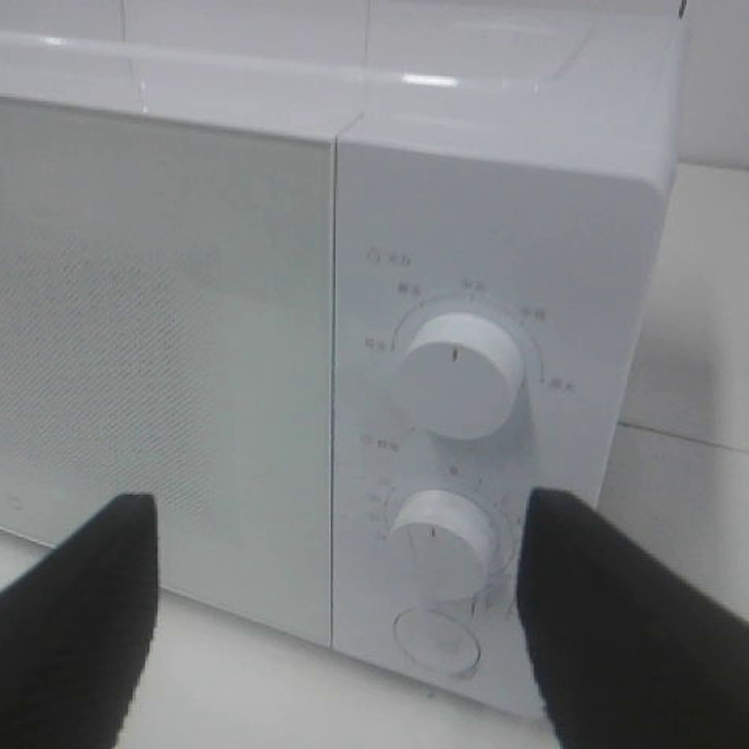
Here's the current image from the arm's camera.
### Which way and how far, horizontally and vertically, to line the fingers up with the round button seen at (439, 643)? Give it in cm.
Lining up the fingers on the round button seen at (439, 643) means moving them 4.4 centimetres to the right and 15.7 centimetres down.

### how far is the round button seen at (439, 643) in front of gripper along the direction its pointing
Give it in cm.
Along the tool axis, the round button seen at (439, 643) sits beyond the tool tip by 15.5 centimetres.

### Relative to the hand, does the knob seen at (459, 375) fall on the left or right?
To center on the knob seen at (459, 375), the arm must translate right.

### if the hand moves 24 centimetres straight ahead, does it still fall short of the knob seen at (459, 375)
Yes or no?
no

